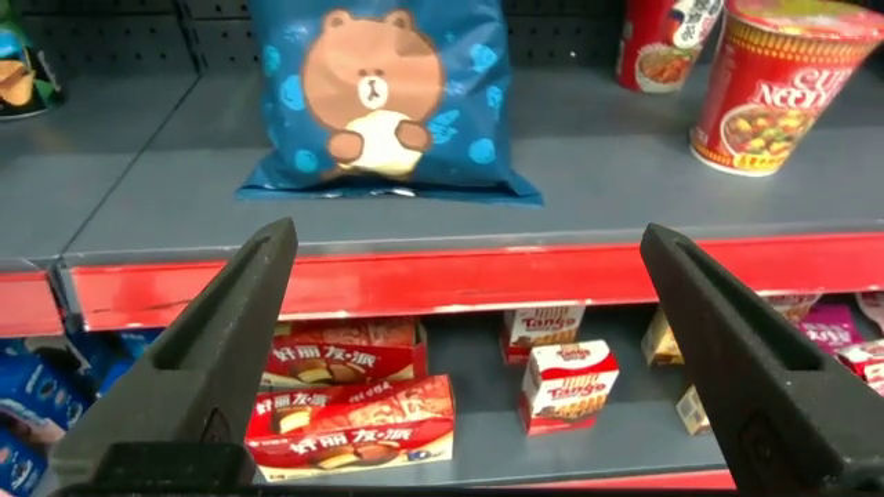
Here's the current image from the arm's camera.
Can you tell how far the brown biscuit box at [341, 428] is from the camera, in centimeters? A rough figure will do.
51 centimeters

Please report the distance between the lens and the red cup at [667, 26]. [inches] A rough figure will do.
16 inches

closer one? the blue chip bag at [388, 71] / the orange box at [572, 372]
the blue chip bag

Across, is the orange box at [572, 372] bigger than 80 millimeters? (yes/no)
yes

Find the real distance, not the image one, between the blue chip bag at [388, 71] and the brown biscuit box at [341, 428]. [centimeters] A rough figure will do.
40 centimeters

